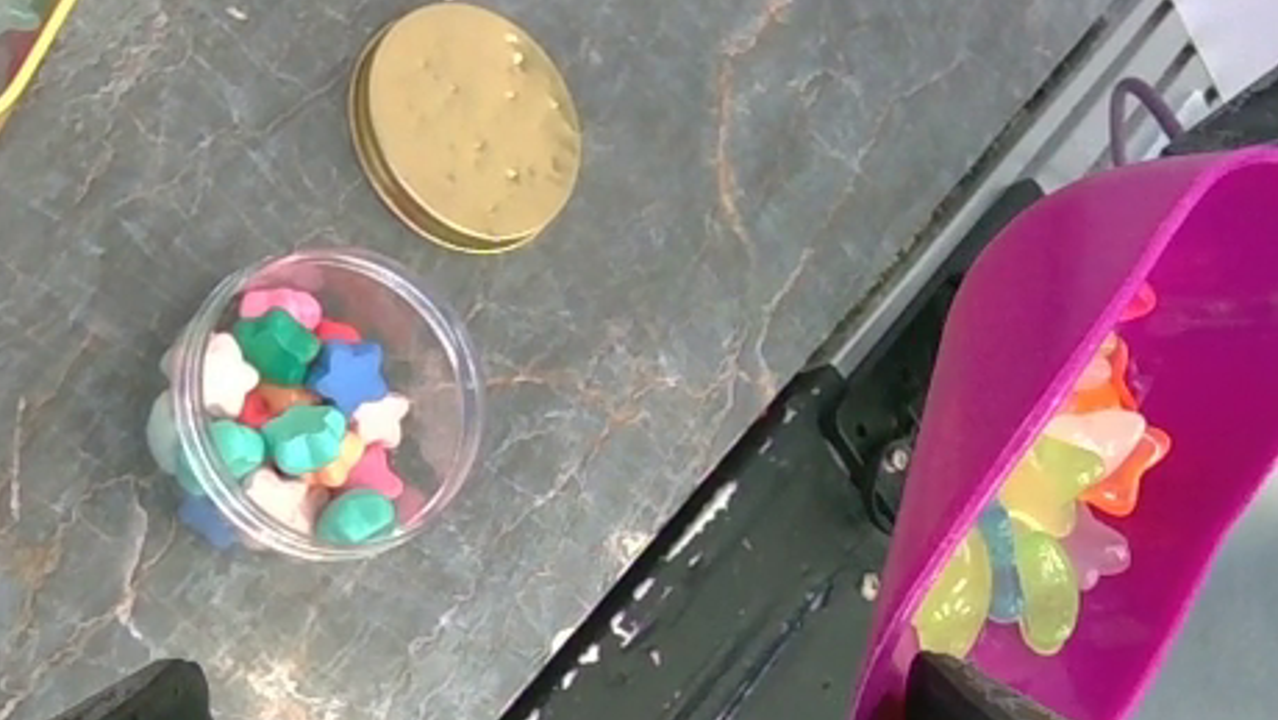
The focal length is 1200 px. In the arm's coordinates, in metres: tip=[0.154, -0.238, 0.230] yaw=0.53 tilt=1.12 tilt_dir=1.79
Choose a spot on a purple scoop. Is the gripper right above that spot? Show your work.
Purple scoop: pixel (1226, 229)
Going straight down, the gripper lands at: (135, 694)
Gap right in the picture ≈ 0.094 m
Gap up in the picture ≈ 0.064 m
Picture right, in the arm's axes = (cos(yaw), sin(yaw)) = (cos(0.53), sin(0.53)) = (0.863, 0.506)
Picture up, in the arm's axes = (-sin(yaw), cos(yaw)) = (-0.506, 0.863)
Move = gap right × picture right + gap up × picture up = 0.094 × (0.863, 0.506) + 0.064 × (-0.506, 0.863) = (0.049, 0.103) m
Target = tip + move = (0.154, -0.238) + (0.049, 0.103) = (0.203, -0.135) m
Length of the move = √(0.049² + 0.103²) = 0.114 m
Lined up (within 0.02 m)? 0.114 ≥ 0.02, so no
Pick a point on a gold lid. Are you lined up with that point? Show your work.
Gold lid: pixel (468, 140)
Going straight down, the gripper lands at: (135, 694)
Gap right in the picture ≈ 0.097 m
Gap up in the picture ≈ 0.183 m
Picture right, in the arm's axes = (cos(yaw), sin(yaw)) = (cos(0.53), sin(0.53)) = (0.863, 0.506)
Picture up, in the arm's axes = (-sin(yaw), cos(yaw)) = (-0.506, 0.863)
Move = gap right × picture right + gap up × picture up = 0.097 × (0.863, 0.506) + 0.183 × (-0.506, 0.863) = (-0.009, 0.207) m
Target = tip + move = (0.154, -0.238) + (-0.009, 0.207) = (0.145, -0.031) m
Length of the move = √((-0.009)² + 0.207²) = 0.207 m
Lined up (within 0.02 m)? 0.207 ≥ 0.02, so no
